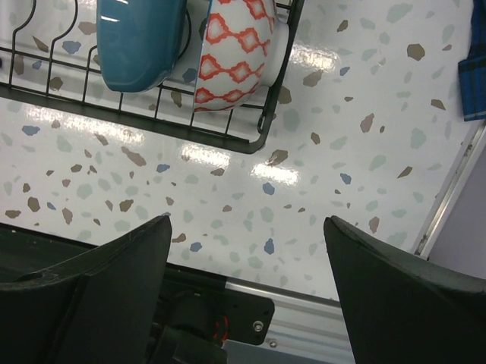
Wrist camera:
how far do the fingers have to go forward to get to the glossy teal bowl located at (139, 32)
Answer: About 0.113 m.
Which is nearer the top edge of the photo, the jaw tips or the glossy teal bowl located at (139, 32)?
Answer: The glossy teal bowl located at (139, 32).
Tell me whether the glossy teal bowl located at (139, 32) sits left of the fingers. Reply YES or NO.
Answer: YES.
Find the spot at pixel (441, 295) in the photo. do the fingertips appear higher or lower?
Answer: Higher.
